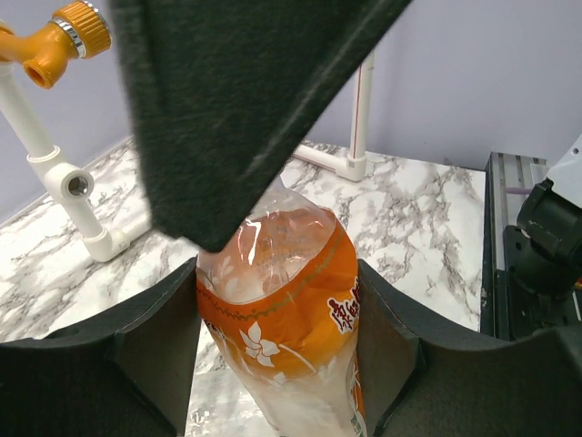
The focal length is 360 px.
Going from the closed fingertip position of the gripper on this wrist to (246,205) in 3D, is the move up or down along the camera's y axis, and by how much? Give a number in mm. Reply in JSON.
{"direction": "up", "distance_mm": 21}

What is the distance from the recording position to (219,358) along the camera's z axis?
392mm

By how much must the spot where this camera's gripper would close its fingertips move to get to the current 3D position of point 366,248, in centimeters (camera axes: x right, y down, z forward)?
(10.9, 1.7, 36.1)

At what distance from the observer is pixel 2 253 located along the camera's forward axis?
1.718 ft

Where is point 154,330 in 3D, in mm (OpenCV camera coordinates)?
(-36, 28, 92)

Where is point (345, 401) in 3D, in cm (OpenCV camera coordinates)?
(1.8, 6.4, 12.7)

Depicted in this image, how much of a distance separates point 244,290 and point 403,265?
0.413 metres

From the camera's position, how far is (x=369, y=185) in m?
0.621

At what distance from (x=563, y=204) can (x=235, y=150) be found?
1.317 feet

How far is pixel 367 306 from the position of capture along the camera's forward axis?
0.362 feet

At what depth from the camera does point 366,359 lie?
113 mm

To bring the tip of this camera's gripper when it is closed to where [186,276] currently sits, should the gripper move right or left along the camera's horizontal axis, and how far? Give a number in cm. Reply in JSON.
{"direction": "left", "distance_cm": 3.0}

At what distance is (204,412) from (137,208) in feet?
1.202

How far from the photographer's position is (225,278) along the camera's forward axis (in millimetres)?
111

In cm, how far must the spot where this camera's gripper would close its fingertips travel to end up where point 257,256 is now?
4.1

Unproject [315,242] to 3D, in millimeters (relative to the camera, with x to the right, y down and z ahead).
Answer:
(7, 6, 117)

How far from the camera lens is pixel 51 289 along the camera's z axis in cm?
47.0

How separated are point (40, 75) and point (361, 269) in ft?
0.857

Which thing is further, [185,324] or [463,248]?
[463,248]

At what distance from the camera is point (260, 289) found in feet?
0.345

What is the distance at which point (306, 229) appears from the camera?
4.67 inches

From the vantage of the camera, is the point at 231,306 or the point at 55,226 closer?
the point at 231,306

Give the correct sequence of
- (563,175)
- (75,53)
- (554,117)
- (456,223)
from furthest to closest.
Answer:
(554,117) → (456,223) → (563,175) → (75,53)

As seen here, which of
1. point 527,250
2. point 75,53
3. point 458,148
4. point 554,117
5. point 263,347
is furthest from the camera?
point 458,148

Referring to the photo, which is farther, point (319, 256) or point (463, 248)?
point (463, 248)

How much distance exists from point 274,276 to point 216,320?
0.027 m

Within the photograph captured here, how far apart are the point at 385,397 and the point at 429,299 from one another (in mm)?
383
